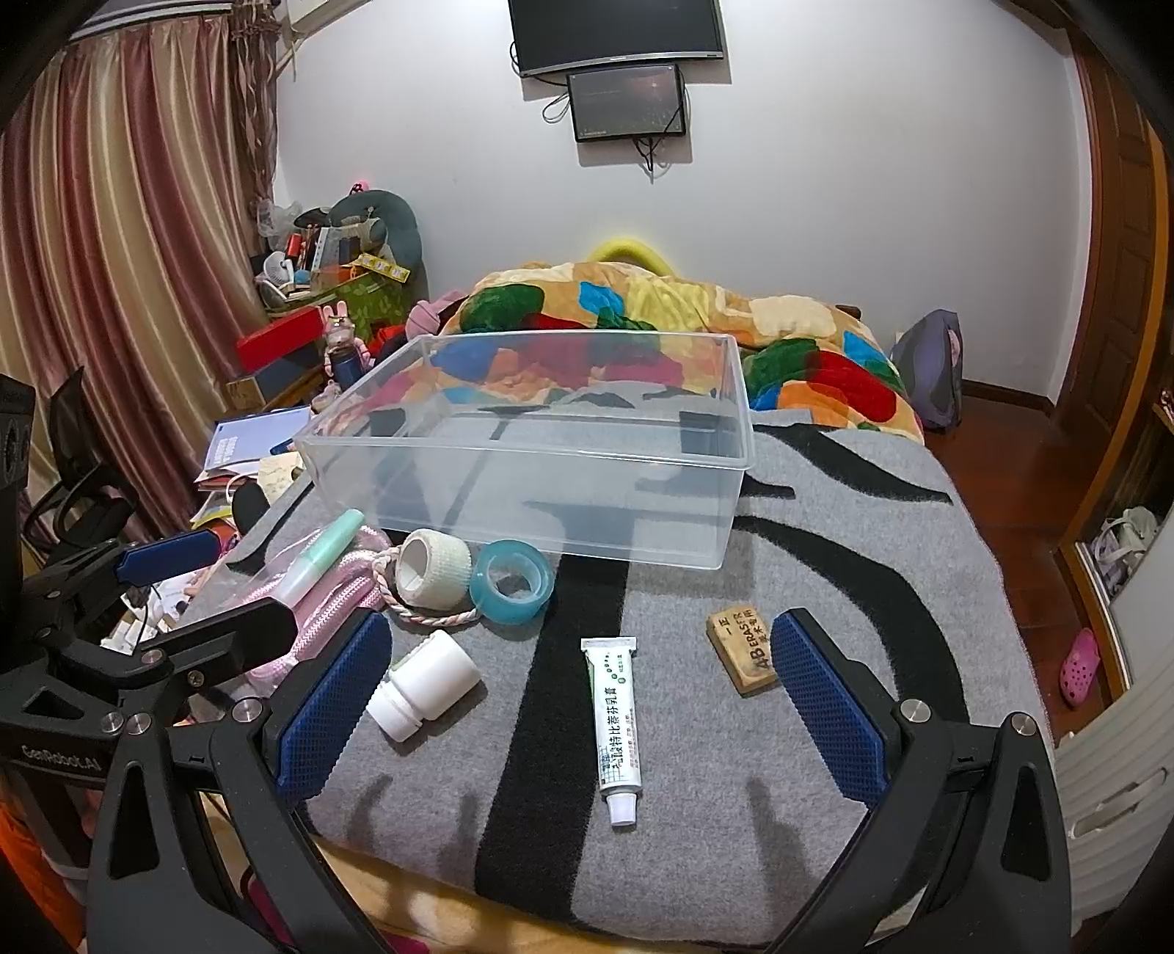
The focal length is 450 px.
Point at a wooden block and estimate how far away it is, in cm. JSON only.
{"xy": [739, 634], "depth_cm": 18.4}
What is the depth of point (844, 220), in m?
1.25
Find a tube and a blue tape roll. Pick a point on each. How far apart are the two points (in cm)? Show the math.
Tube: at (609, 657), depth: about 18.6 cm
Blue tape roll: at (507, 558), depth: about 22.1 cm
Offset in the image plane: about 6.2 cm
Depth offset = 22.1 - 18.6 = 3.5 cm
Total distance = sqrt(offset in the image plane^2 + depth offset^2) = sqrt(6.2^2 + 3.5^2) = 7.1 cm
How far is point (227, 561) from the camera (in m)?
0.27
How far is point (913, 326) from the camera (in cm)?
132.6
